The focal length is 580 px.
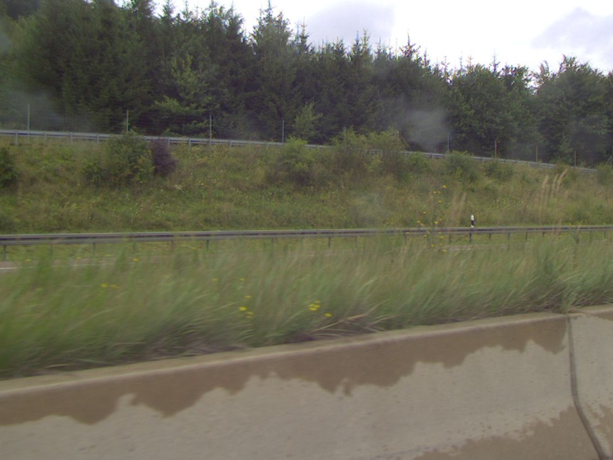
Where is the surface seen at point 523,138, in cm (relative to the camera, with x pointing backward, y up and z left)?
(-5795, 886, -2188)

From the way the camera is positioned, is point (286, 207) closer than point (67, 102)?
Yes

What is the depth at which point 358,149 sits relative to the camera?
36.7 metres

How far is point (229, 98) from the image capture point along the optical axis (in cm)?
4347

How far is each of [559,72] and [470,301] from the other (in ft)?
220

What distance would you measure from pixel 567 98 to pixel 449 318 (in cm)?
6597

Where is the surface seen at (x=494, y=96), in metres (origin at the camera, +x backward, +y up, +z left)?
(-54.70, 12.24, -18.02)

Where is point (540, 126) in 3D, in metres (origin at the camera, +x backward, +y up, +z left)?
(-61.40, 10.61, -25.06)

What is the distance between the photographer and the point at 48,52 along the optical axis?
37.9 metres

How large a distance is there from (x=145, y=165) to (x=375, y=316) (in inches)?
1052

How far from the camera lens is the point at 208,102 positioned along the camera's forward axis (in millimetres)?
40218

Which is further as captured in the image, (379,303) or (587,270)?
(587,270)

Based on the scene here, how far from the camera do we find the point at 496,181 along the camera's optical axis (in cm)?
4185

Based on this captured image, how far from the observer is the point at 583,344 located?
3525 millimetres

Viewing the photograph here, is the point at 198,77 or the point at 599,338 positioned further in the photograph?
the point at 198,77

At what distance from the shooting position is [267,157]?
31.7 m

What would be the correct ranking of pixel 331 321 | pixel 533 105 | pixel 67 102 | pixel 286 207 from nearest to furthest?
pixel 331 321, pixel 286 207, pixel 67 102, pixel 533 105

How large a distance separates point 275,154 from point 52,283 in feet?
92.6

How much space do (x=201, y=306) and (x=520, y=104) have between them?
61290mm

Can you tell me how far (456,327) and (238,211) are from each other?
2527cm

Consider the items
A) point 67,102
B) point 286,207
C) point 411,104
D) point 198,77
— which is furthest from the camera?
point 411,104

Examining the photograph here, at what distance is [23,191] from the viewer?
24496 millimetres

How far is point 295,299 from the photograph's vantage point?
9.57 feet
